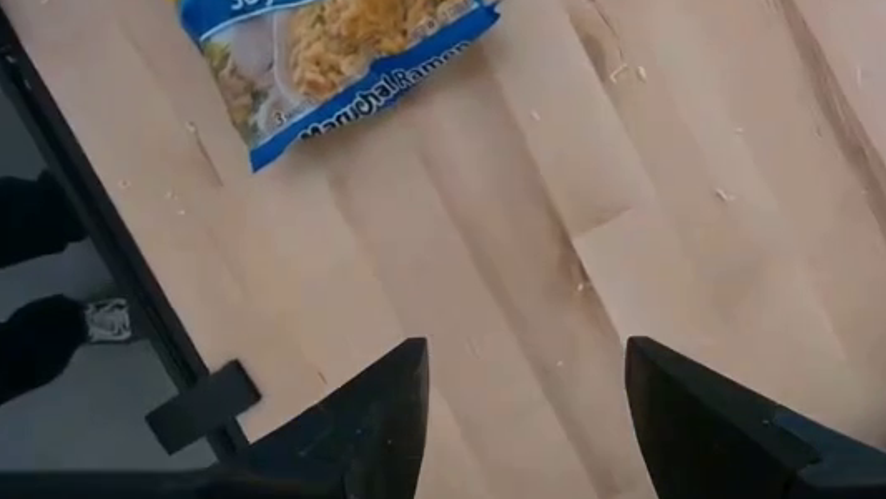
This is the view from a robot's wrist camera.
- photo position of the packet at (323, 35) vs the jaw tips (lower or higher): Higher.
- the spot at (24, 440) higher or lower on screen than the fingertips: Lower.
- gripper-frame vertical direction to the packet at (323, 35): Up.
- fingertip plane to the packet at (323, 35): 16 centimeters.
